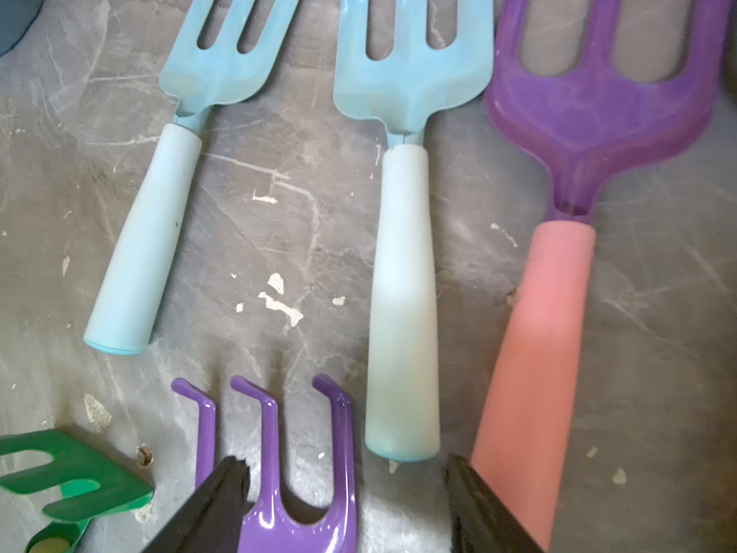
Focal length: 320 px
* **left-right and up-down from the gripper axis to the purple rake near (289,539):** 0.8 in to the left / 2.1 in down.
* **the purple rake near (289,539) along-axis distance ahead of gripper:** 0.4 in.
